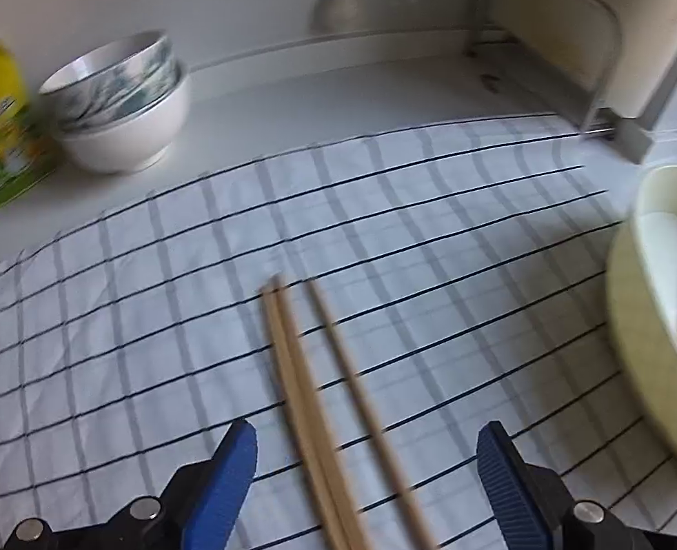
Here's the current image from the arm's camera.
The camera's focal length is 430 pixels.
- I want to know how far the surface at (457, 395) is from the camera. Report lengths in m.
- roughly 0.25 metres
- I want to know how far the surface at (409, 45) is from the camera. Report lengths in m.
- roughly 0.48 metres
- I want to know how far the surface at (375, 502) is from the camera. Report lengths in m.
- roughly 0.21 metres
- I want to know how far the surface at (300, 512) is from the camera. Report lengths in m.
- roughly 0.21 metres
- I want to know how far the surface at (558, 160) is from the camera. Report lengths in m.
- roughly 0.38 metres
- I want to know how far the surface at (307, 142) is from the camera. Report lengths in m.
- roughly 0.39 metres
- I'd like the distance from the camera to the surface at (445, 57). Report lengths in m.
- roughly 0.51 metres
